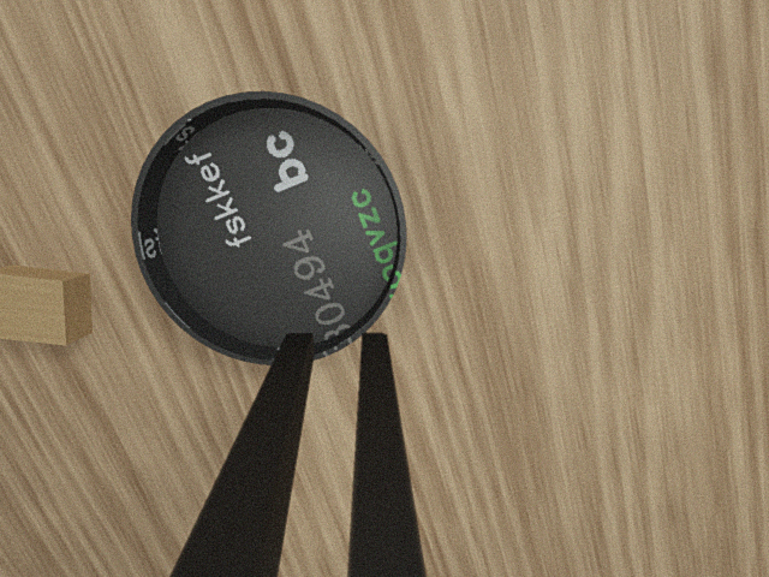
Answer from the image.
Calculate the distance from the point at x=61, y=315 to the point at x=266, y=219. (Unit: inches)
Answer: 3
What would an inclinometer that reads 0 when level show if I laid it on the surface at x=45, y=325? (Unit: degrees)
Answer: 0
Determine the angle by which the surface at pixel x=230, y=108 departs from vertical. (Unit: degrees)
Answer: 4
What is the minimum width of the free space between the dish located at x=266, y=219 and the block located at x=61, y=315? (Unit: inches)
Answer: 1
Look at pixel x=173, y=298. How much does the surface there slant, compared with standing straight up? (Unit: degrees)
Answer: 3
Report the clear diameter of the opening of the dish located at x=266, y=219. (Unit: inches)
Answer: 4
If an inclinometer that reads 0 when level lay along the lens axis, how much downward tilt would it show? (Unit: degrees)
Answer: 77
